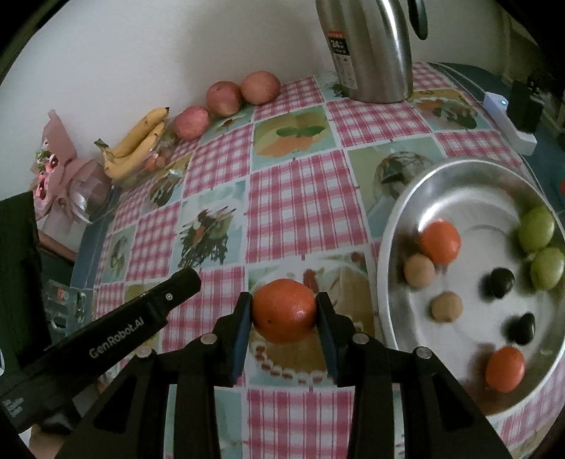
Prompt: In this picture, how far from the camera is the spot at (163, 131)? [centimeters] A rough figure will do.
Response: Close to 37 centimeters.

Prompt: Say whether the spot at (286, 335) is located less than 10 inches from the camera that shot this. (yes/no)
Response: Yes.

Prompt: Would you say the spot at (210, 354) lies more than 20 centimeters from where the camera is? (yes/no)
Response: No.

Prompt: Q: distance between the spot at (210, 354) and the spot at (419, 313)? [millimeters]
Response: Roughly 154 millimeters.

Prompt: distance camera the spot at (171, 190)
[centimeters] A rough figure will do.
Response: About 33 centimeters.

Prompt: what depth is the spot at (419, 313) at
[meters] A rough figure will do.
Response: About 0.14 meters.

